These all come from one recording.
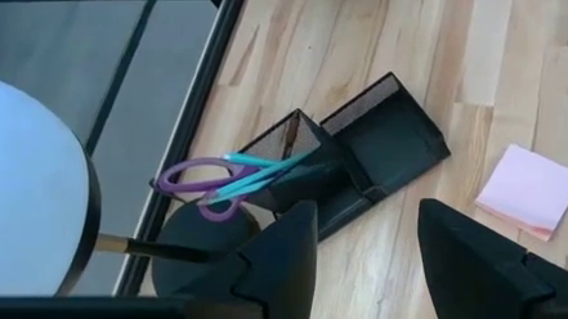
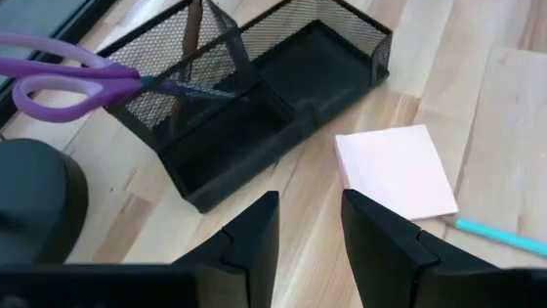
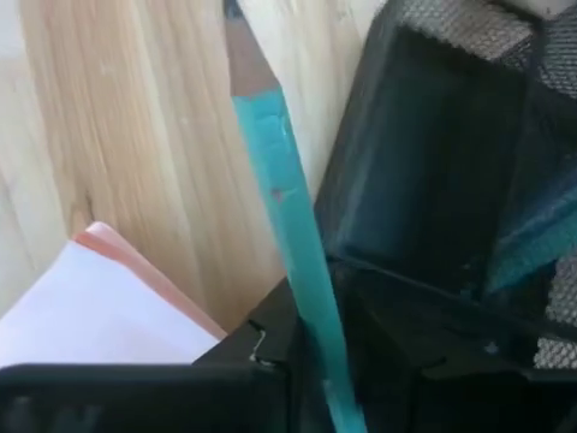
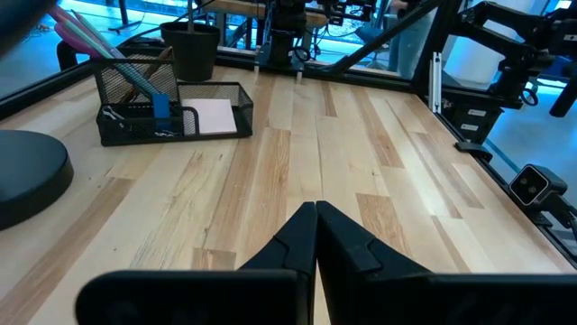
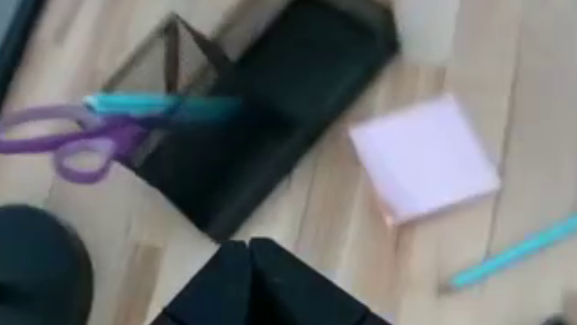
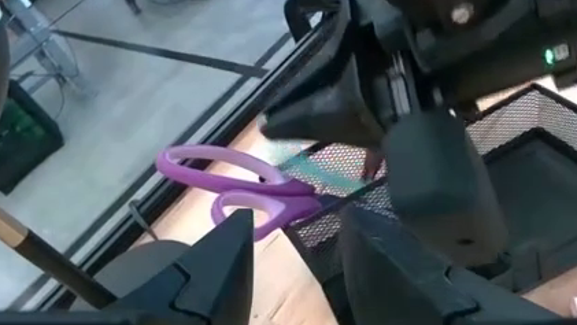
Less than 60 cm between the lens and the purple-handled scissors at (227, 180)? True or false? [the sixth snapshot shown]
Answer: True
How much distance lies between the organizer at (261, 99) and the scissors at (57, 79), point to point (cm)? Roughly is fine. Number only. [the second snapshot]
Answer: 15
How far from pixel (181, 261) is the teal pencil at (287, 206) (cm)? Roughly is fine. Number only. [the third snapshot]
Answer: 9
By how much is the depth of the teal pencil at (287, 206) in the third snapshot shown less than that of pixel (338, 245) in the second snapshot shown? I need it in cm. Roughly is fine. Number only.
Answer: 17
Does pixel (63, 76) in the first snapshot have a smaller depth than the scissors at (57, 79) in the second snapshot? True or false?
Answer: False
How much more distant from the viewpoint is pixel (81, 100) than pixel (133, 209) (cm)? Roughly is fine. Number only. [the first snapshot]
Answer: 38
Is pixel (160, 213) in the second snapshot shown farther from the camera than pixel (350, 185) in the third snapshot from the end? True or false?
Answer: False
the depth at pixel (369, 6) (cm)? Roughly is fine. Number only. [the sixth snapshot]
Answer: 21
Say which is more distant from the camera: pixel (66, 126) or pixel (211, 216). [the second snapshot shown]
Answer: pixel (66, 126)
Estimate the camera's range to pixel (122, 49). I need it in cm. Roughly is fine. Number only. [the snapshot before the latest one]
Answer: 53
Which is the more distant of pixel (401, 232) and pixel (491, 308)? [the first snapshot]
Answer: pixel (401, 232)
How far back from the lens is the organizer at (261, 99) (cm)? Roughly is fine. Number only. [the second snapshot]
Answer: 28
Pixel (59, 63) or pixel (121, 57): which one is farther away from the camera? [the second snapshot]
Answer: pixel (59, 63)
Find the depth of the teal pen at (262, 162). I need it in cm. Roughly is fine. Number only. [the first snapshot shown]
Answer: 43
